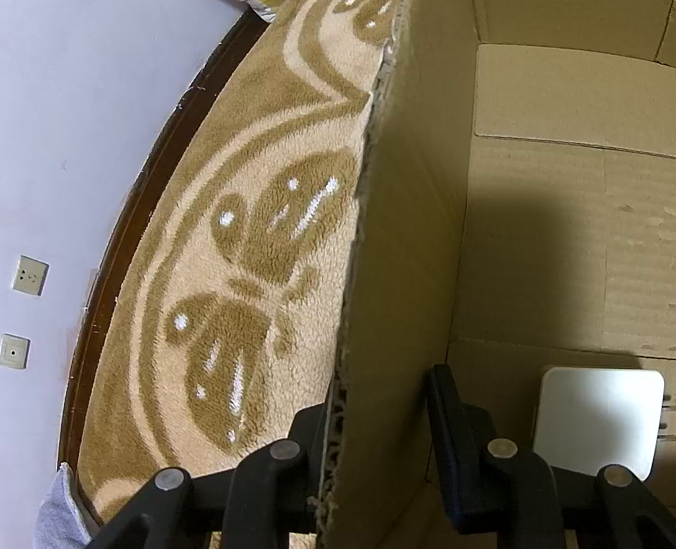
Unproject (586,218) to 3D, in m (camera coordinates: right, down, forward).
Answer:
(0.109, -0.026, 0.144)

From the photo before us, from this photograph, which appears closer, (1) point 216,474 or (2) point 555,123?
(1) point 216,474

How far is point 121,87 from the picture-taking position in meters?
0.781

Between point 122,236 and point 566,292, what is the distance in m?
1.048

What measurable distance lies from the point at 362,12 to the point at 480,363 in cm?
28.0

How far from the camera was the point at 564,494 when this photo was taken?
62mm

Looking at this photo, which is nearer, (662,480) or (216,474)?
(216,474)

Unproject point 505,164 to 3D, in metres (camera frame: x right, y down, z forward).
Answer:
(0.078, -0.053, 0.164)

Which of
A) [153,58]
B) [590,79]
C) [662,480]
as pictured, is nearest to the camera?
[662,480]

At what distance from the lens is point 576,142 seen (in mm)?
152

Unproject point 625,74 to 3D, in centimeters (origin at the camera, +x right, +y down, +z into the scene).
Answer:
(15.3, -11.3, 14.5)

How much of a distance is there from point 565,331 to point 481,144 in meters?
0.098

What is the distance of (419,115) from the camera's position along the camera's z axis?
9.0cm

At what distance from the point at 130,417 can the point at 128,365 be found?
0.040 m

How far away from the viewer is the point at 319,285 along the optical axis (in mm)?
195

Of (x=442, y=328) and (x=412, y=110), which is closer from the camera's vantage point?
(x=412, y=110)

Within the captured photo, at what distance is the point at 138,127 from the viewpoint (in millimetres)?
875

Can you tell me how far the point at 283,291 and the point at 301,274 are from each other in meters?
0.018

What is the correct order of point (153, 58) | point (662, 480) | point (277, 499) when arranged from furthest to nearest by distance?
point (153, 58) > point (662, 480) > point (277, 499)

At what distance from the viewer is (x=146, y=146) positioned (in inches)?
36.26

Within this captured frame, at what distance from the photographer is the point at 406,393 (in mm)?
103

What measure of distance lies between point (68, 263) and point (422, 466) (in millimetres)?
1018

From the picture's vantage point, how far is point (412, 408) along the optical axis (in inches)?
4.34
